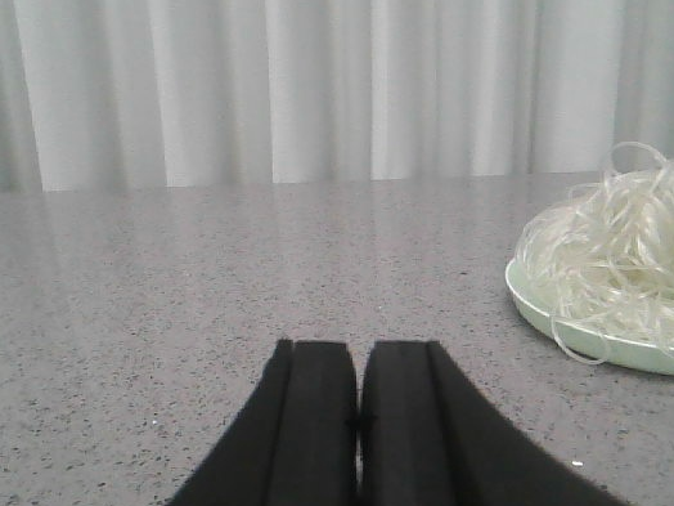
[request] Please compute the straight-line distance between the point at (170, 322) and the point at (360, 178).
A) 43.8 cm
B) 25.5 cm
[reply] A)
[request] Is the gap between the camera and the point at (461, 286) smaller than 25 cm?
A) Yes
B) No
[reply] B)
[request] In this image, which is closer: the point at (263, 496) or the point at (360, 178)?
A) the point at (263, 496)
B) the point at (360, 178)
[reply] A)
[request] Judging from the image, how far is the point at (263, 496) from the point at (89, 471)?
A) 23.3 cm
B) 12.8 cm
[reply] A)
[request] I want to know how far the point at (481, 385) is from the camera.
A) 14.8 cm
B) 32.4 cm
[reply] B)
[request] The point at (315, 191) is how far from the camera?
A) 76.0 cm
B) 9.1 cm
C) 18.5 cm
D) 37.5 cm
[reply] A)
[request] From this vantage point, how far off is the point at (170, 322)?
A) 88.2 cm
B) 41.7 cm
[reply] B)
